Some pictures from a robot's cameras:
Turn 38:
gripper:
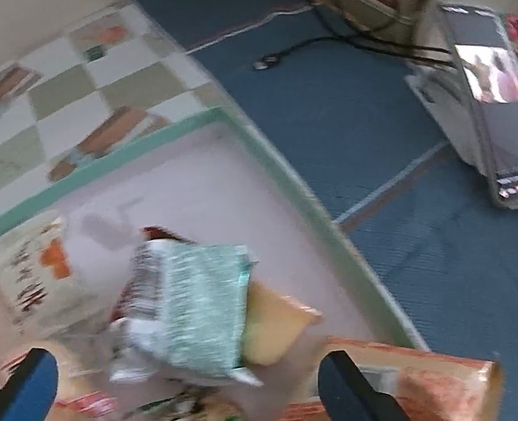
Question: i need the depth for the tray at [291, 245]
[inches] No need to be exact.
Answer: around 9 inches

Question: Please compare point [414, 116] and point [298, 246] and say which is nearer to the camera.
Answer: point [298, 246]

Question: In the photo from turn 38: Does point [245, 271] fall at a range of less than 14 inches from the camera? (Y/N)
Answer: Y

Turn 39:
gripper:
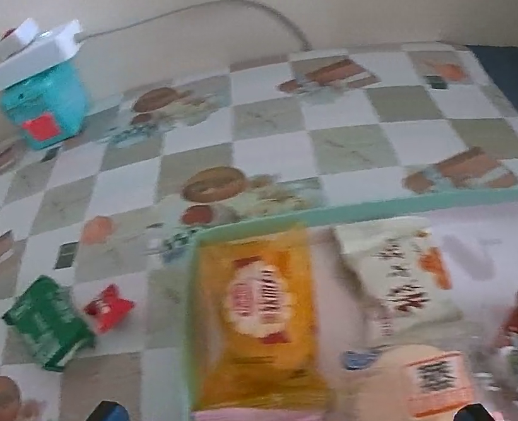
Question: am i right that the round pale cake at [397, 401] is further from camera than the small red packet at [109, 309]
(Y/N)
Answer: N

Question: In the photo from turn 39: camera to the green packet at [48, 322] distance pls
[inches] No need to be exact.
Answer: around 9 inches

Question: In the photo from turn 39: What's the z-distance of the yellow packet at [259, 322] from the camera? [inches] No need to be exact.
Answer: around 7 inches

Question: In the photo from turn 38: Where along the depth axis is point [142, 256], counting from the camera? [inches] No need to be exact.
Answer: around 7 inches

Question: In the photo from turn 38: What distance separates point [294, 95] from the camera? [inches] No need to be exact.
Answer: around 12 inches

